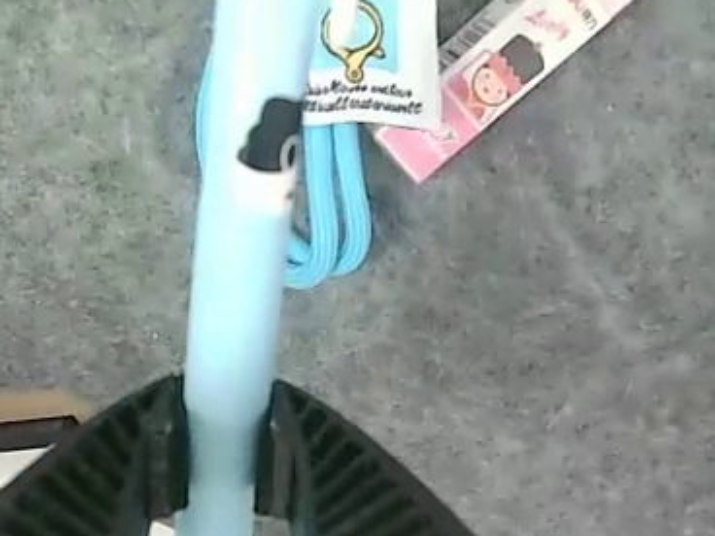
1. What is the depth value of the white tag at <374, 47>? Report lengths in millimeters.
In this image, the depth of the white tag at <374, 47> is roughly 184 mm.
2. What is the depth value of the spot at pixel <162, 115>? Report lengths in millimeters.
In this image, the depth of the spot at pixel <162, 115> is roughly 194 mm.
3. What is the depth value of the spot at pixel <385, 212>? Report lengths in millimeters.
In this image, the depth of the spot at pixel <385, 212> is roughly 208 mm.
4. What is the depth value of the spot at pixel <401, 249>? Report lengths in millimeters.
In this image, the depth of the spot at pixel <401, 249> is roughly 212 mm.
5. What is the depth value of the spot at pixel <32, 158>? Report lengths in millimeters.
In this image, the depth of the spot at pixel <32, 158> is roughly 194 mm.
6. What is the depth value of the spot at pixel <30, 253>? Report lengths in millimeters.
In this image, the depth of the spot at pixel <30, 253> is roughly 202 mm.
